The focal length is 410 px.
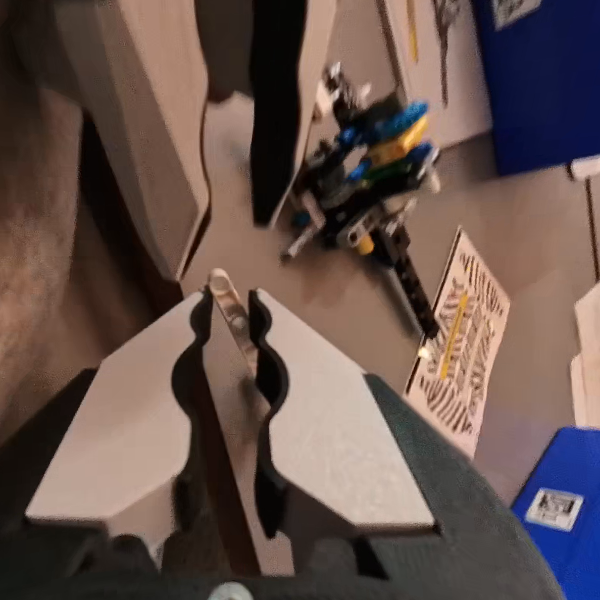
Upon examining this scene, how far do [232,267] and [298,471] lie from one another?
0.424ft

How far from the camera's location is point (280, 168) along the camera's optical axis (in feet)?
0.415

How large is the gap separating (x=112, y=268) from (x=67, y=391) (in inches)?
4.16

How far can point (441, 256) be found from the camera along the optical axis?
1.055ft

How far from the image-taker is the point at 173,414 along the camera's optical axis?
0.078 metres

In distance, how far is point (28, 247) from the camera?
0.334 feet

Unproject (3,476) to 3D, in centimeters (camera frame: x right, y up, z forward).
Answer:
(-5.1, -3.1, 6.0)

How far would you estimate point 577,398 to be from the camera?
52.0 centimetres

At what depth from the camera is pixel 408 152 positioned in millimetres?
196

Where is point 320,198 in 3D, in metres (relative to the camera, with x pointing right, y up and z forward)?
(0.009, 0.051, 0.219)

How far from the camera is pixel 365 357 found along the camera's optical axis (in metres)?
0.253

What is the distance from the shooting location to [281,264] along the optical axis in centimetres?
21.0

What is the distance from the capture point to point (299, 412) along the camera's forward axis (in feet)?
0.271

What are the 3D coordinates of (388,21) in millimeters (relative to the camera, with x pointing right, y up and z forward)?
(52, 173, 283)

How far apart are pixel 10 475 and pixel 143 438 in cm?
2.3

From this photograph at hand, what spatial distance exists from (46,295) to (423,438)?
0.342 feet
